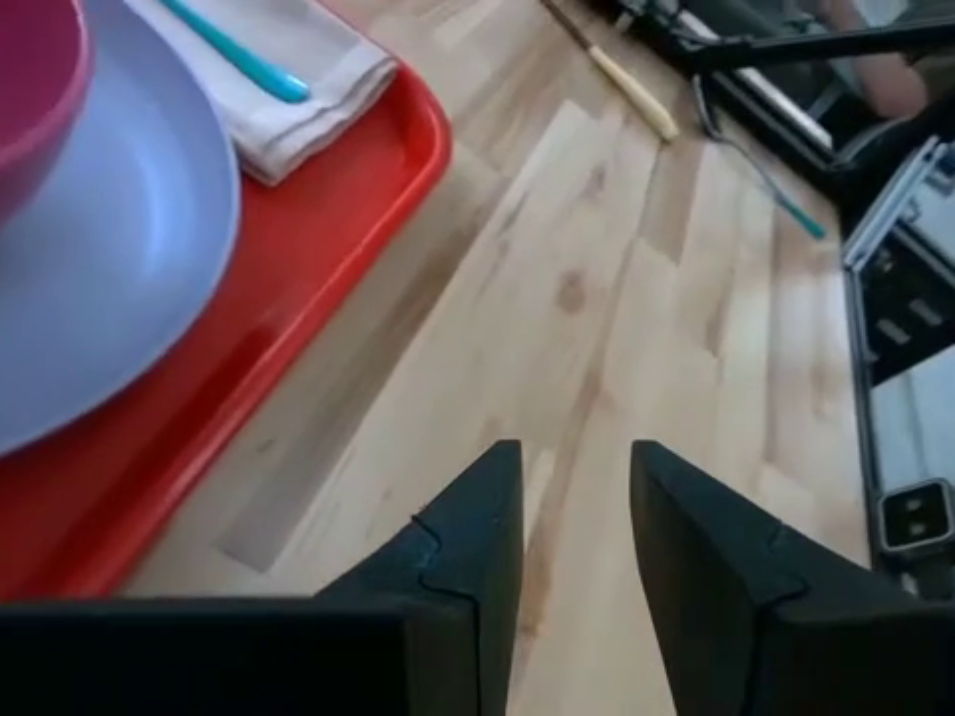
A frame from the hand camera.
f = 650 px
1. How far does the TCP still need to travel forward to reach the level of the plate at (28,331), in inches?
About 4.2 in.
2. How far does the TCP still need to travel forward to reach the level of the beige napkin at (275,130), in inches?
About 8.9 in.
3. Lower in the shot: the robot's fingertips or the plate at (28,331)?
The robot's fingertips are lower in the shot.
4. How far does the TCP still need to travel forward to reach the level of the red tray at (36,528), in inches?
About 2.6 in.
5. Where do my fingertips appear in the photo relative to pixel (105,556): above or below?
In the photo, the fingertips are above pixel (105,556).
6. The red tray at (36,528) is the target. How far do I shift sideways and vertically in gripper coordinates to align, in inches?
It's 6.2 in left and 2.2 in down in the gripper's frame.
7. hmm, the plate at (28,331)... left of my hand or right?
I'm going with left.
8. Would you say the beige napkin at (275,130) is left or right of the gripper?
My answer: left.
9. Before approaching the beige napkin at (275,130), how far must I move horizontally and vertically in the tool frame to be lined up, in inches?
Go 5.1 in left and 2.2 in up.
